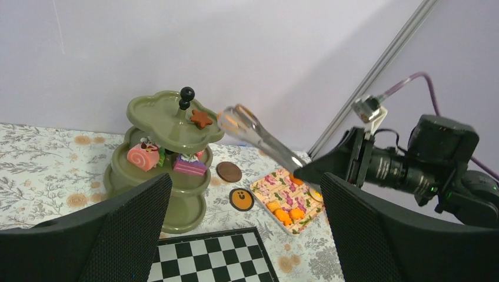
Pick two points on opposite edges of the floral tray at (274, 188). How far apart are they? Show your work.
Real size ≈ 21.0 cm
Edge pixels: (266, 176), (309, 222)
Apparent size = sqrt((309 - 266)^2 + (222 - 176)^2) = 63 px
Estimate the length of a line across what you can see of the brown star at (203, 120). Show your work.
Real size ≈ 4.9 cm
Edge pixels: (190, 117), (212, 122)
Apparent size = sqrt((212 - 190)^2 + (122 - 117)^2) = 23 px
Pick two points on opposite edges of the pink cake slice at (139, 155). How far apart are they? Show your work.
Real size ≈ 6.2 cm
Edge pixels: (129, 150), (156, 163)
Apparent size = sqrt((156 - 129)^2 + (163 - 150)^2) = 30 px
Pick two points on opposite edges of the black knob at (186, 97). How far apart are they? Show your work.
Real size ≈ 4.6 cm
Edge pixels: (185, 109), (188, 87)
Apparent size = sqrt((188 - 185)^2 + (109 - 87)^2) = 22 px
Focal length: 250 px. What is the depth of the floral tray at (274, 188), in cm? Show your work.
Depth = focal length * real size / apparent size = 250 * 21.0 / 63 = 83.3 cm
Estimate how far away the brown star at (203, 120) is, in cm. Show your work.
Depth = focal length * real size / apparent size = 250 * 4.9 / 23 = 53.3 cm
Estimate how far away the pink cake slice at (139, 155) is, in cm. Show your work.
Depth = focal length * real size / apparent size = 250 * 6.2 / 30 = 51.7 cm
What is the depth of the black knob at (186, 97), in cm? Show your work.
Depth = focal length * real size / apparent size = 250 * 4.6 / 22 = 52.3 cm
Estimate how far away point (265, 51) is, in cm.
74.8
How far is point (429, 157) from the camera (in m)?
0.35
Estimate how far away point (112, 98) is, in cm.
68.4
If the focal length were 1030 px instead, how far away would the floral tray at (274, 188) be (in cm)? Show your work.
Depth = focal length * real size / apparent size = 1030 * 21.0 / 63 = 343.3 cm
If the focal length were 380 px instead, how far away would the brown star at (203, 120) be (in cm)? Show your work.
Depth = focal length * real size / apparent size = 380 * 4.9 / 23 = 81.0 cm
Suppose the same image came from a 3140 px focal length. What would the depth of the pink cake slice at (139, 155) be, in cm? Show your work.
Depth = focal length * real size / apparent size = 3140 * 6.2 / 30 = 648.9 cm
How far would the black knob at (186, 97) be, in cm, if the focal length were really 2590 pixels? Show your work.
Depth = focal length * real size / apparent size = 2590 * 4.6 / 22 = 541.5 cm
